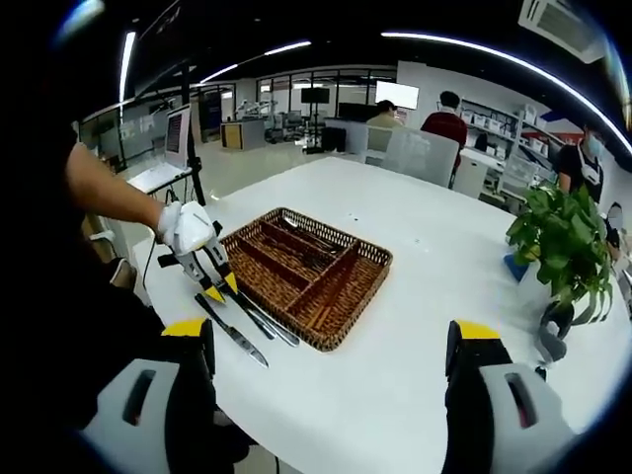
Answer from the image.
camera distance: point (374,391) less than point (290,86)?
Yep
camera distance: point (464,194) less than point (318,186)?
Nope
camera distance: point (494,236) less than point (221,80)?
Yep
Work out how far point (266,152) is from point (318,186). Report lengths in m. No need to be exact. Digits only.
4.2
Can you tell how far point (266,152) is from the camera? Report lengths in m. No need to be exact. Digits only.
4.5
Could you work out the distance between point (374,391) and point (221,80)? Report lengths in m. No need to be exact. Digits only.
7.8
